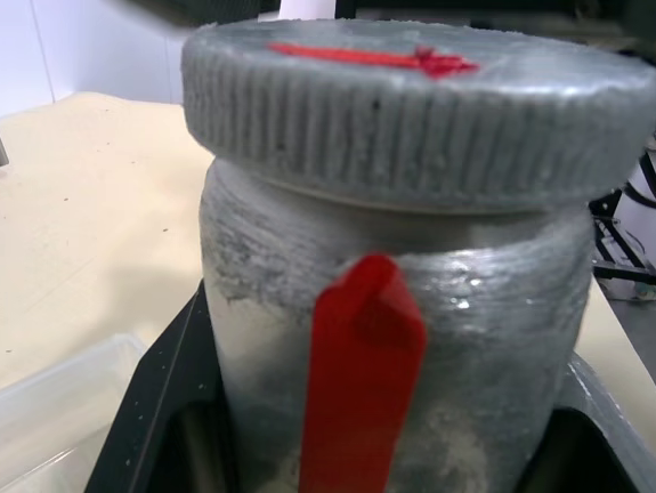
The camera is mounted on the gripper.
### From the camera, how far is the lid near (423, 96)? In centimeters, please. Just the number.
4.7

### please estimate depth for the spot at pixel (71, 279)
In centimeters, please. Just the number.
34.0

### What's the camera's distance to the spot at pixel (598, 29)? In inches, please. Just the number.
4.0

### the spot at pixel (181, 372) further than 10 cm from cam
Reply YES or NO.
NO

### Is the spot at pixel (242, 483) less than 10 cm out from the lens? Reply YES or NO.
YES

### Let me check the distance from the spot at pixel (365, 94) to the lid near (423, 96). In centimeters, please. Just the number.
0.6

